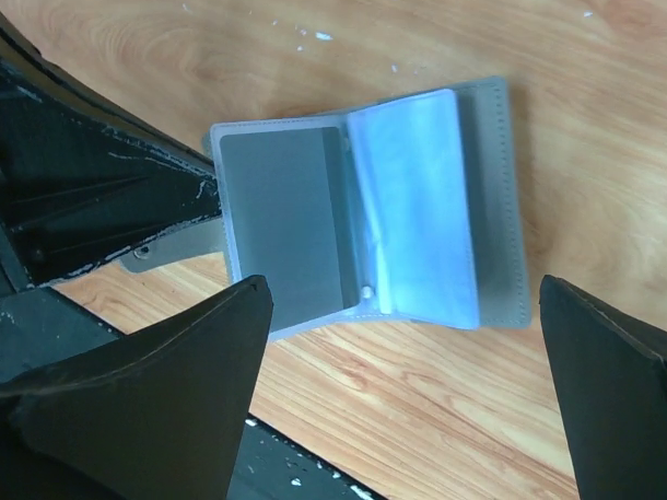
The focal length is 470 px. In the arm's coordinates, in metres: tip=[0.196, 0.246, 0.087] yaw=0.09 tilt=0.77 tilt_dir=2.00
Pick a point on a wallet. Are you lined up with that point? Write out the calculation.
Wallet: pixel (369, 194)
Where the gripper would land if it went straight down: (429, 258)
Error right in the image ≈ -0.030 m
Error up in the image ≈ 0.026 m
Image right, in the arm's axes = (cos(yaw), sin(yaw)) = (cos(0.09), sin(0.09)) = (0.996, 0.090)
Image up, in the arm's axes = (-sin(yaw), cos(yaw)) = (-0.090, 0.996)
Move = error right × image right + error up × image up = -0.030 × (0.996, 0.090) + 0.026 × (-0.090, 0.996) = (-0.032, 0.023) m
Target = tip + move = (0.196, 0.246) + (-0.032, 0.023) = (0.164, 0.269) m
Length of the move = √((-0.032)² + 0.023²) = 0.039 m
Lined up (within 0.02 m)? 0.039 ≥ 0.02, so no
